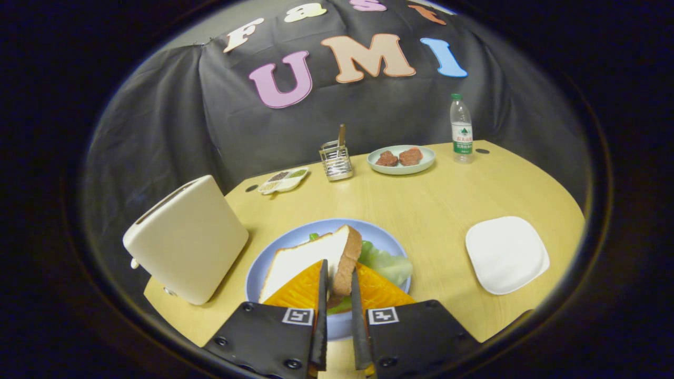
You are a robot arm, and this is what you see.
Quick one: the spot at x=380, y=159 or the spot at x=467, y=229, which is farther out from the camera? Reply in plain English.

The spot at x=380, y=159, it's more distant.

The spot at x=380, y=159 to the spot at x=328, y=166, how far? Reply in plain English.

About 16.9 cm, straight-line.

If I'm looking through this camera, how far away is the spot at x=395, y=135? Reply in plain English.

The depth is 71.6 cm.

How far off is the spot at x=465, y=211 from whoever took this picture? Reply in plain English.

I'd say 24.6 cm.

Quick one: depth of the spot at x=385, y=286? Reply in plain English.

About 9.8 cm.

Is the distance from the camera to the spot at x=360, y=95 smaller than the distance from the camera to the spot at x=328, y=166? Reply YES or NO.

NO

What is the direct line distance between the spot at x=465, y=211 and the spot at x=395, y=135? Reply in plain English.

My estimate is 58.7 cm.

